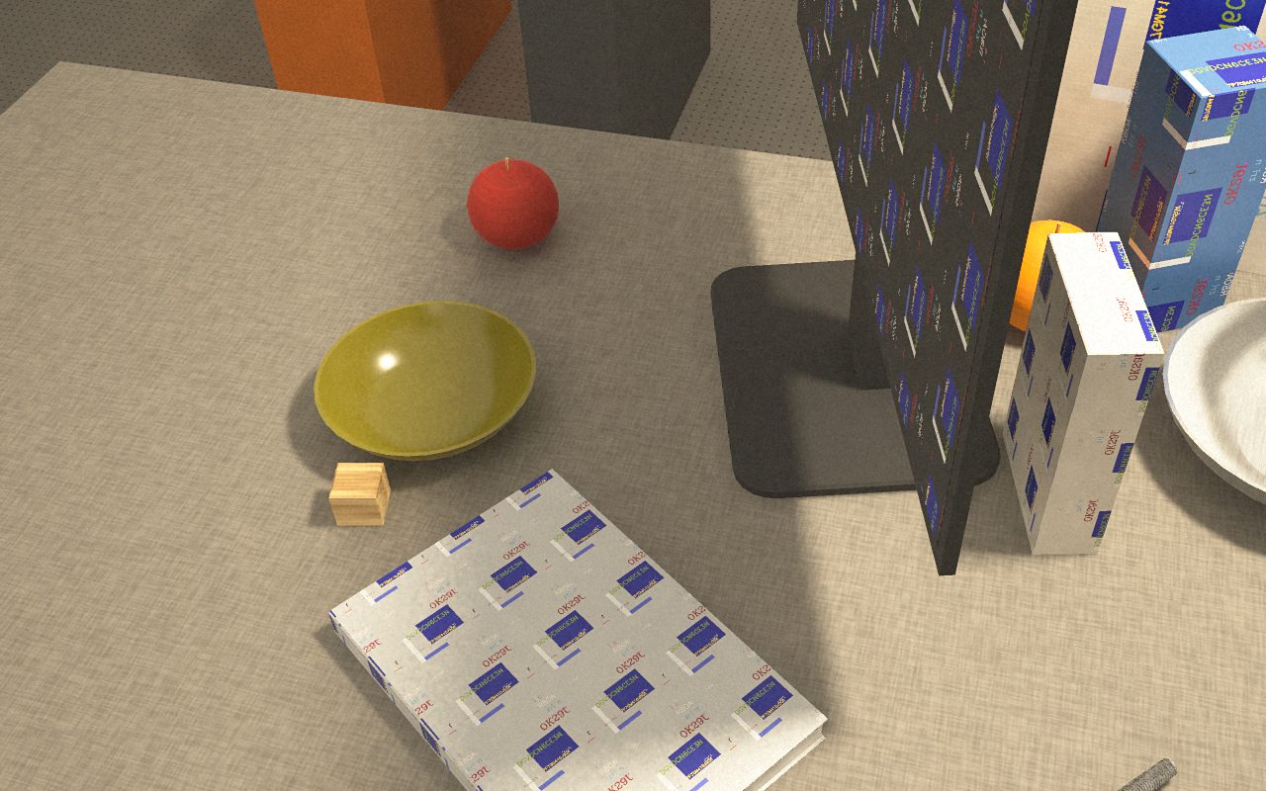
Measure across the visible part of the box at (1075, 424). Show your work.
True size ≈ 19.0 cm
Endpoints: (1046, 554), (1118, 238)
Size in the image = √((1118 - 1046)² + (554 - 238)²) = 324 px
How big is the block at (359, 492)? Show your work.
True size ≈ 3.9 cm
Endpoints: (359, 463), (359, 525)
Size in the image = 525 - 463 = 62 px
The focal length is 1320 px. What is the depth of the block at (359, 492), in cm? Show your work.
Distance from the camera = focal length × true size / size in the image = 1320 × 3.9 / 62 = 83.0 cm
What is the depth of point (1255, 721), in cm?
70.4
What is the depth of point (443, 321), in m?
0.922
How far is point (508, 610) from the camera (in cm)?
75.1
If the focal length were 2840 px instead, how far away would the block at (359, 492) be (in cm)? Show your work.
Distance from the camera = focal length × true size / size in the image = 2840 × 3.9 / 62 = 178.6 cm
